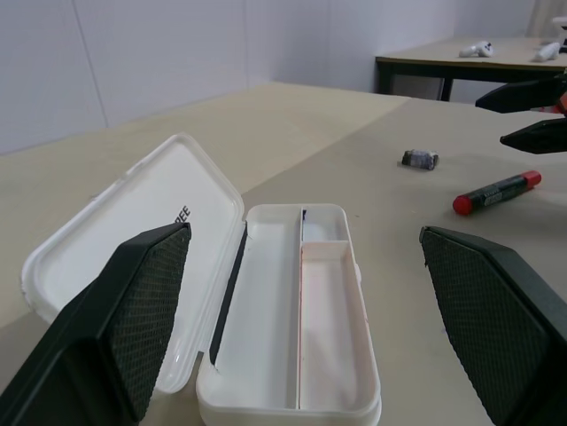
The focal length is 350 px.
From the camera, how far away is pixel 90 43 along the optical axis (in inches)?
22.11

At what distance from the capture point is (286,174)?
0.416 metres

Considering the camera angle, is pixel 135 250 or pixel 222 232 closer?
pixel 135 250

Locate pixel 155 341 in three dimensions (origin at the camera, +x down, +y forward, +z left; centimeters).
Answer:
(2.7, 7.5, 2.8)

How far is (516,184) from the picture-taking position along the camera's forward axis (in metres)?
0.345

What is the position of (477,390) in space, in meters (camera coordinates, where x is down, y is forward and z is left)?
(0.037, 0.073, -0.042)

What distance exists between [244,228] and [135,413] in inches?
9.08

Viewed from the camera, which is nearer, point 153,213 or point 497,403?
point 497,403

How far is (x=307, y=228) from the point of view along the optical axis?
0.302 meters

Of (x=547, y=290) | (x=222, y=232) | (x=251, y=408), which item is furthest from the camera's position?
(x=222, y=232)

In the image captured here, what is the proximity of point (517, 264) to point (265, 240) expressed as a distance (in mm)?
231

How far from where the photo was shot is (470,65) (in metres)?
1.066

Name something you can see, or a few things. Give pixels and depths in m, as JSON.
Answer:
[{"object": "pencil case", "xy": [292, 356], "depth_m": 0.195}]

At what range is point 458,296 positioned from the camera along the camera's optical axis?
82mm

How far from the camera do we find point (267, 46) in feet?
2.761

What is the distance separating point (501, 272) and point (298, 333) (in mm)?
149

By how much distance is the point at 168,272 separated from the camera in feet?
0.280
